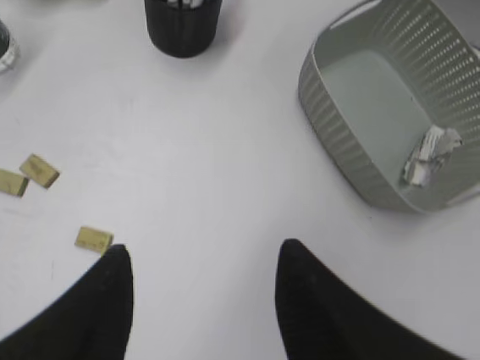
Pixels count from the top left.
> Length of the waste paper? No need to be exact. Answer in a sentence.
It comes to about 3 in.
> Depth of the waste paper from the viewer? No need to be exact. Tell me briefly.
About 18 in.
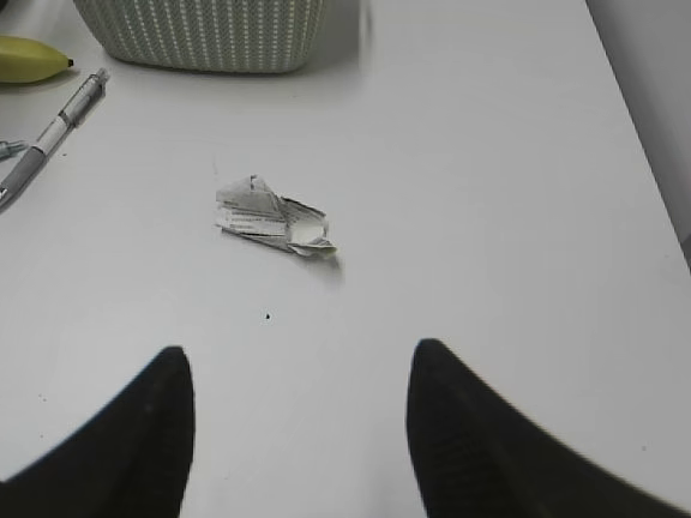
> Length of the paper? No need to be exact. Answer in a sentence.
It comes to about 3 in.
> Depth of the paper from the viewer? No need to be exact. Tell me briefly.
About 15 in.
